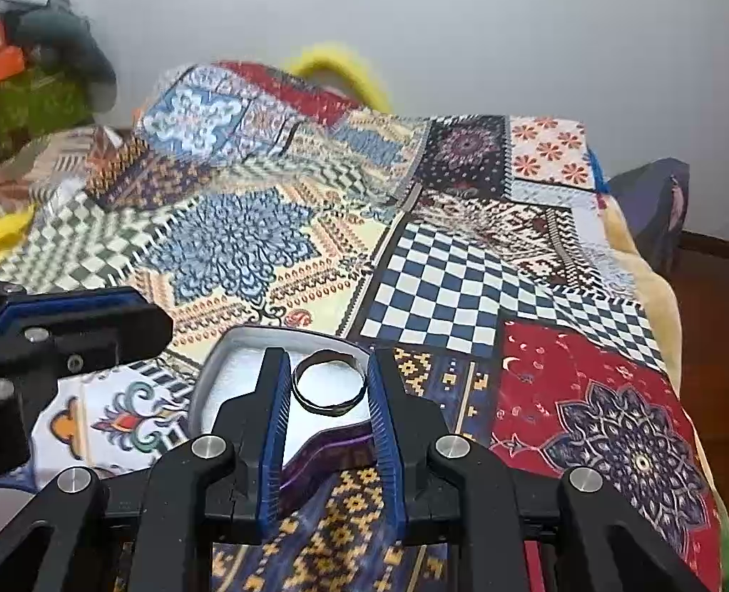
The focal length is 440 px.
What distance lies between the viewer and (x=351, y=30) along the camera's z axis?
1.185 metres

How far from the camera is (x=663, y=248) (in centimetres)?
109.4

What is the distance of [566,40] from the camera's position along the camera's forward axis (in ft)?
3.500

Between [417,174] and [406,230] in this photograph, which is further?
[417,174]

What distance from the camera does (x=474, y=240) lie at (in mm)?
419

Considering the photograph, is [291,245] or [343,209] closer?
[291,245]

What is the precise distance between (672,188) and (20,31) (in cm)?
219.9

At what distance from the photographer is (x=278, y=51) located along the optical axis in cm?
126.3

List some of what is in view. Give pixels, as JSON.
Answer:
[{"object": "metal ring", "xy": [329, 381]}]

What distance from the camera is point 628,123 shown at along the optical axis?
3.885 feet

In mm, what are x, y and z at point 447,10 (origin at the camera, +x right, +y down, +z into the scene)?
(267, -831, 1090)

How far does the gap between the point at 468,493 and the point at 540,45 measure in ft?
4.560

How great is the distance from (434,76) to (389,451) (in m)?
1.369

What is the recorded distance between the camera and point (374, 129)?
0.702m

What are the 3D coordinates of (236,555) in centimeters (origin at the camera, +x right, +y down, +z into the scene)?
(-5.2, 11.5, 16.2)

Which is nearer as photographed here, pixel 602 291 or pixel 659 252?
pixel 602 291

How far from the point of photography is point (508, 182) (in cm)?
57.7

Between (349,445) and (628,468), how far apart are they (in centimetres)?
15.0
